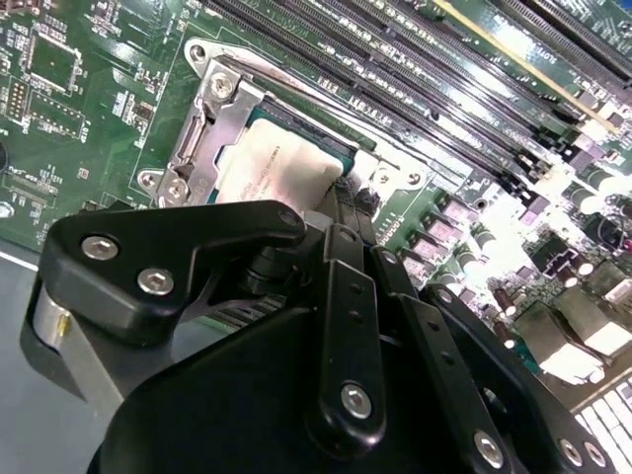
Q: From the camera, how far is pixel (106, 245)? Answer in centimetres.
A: 7 centimetres or so.
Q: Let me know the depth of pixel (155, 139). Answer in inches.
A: Depth: 6 inches.
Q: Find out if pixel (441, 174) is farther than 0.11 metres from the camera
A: yes
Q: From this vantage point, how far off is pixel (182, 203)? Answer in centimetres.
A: Maybe 16 centimetres.
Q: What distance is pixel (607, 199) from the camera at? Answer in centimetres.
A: The depth is 16 centimetres.
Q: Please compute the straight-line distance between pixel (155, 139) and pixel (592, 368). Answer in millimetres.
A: ~210 millimetres
